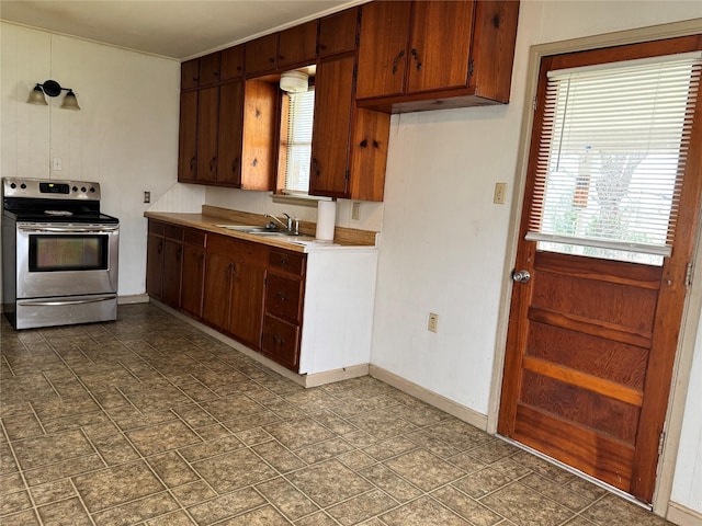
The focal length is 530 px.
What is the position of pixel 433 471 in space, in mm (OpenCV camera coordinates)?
(380, 958, 2418)

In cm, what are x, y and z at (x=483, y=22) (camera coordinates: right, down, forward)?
(63, -114, 251)

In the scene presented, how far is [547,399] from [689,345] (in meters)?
0.72

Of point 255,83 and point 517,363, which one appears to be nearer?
point 517,363

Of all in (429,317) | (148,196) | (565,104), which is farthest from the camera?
(148,196)

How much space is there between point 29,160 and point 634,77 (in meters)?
4.49

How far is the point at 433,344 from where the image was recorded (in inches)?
125

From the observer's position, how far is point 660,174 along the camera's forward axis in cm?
220

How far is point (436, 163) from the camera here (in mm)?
3129

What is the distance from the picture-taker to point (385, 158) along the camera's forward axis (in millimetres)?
3441

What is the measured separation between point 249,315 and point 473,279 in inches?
64.3

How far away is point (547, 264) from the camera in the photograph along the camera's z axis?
2602 millimetres

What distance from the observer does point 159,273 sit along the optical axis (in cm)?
491

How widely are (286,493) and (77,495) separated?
80 centimetres

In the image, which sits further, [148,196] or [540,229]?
[148,196]

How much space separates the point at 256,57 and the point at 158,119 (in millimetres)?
1465

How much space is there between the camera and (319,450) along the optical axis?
2.53 metres

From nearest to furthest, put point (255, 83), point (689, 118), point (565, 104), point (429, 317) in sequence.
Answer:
point (689, 118), point (565, 104), point (429, 317), point (255, 83)

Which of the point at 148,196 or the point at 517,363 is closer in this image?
the point at 517,363

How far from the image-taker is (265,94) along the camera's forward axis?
4.36m

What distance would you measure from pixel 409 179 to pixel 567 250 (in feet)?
3.69

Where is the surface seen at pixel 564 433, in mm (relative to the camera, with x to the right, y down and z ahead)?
(1031, 824, 2547)

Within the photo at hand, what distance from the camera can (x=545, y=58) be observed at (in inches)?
101
